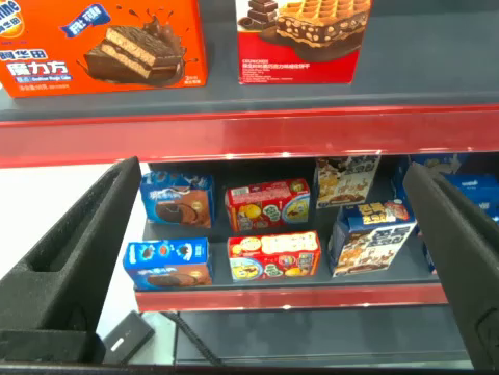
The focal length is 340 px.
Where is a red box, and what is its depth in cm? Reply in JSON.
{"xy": [273, 255], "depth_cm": 54.5}
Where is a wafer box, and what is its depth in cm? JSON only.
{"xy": [299, 34], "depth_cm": 24.9}
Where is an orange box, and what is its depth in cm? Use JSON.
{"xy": [77, 46], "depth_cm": 25.2}
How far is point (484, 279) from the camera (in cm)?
8.4
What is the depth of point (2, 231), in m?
1.156
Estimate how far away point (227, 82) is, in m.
0.283
